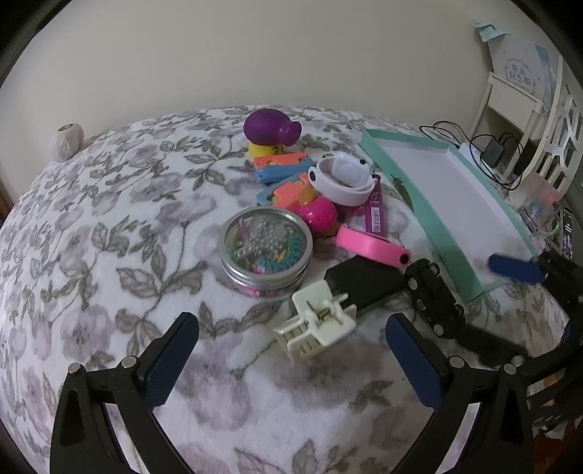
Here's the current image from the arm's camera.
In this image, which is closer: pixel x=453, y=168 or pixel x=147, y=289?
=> Pixel x=147, y=289.
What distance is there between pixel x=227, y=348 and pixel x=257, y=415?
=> ~52 mm.
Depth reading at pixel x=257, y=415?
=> ~116 mm.
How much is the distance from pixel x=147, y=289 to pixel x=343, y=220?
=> ~198 mm.
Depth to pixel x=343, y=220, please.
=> ~225 mm.
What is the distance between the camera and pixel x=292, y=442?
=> ~106 mm.
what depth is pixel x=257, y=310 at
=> ~162 mm.
